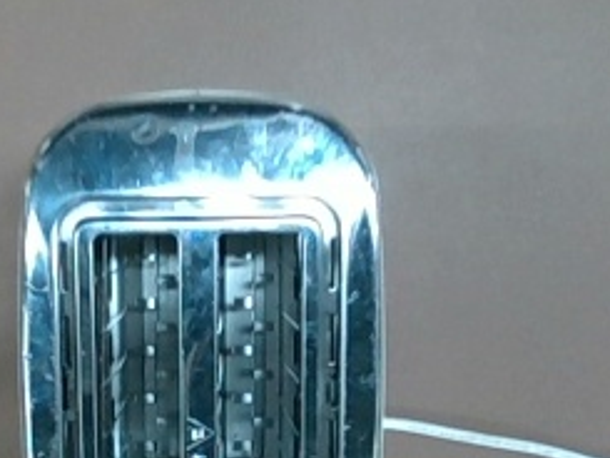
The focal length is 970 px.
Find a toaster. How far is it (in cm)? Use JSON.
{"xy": [202, 414], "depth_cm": 41.2}
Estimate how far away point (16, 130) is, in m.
0.575
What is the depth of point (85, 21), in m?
0.565
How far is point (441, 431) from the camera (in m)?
0.588
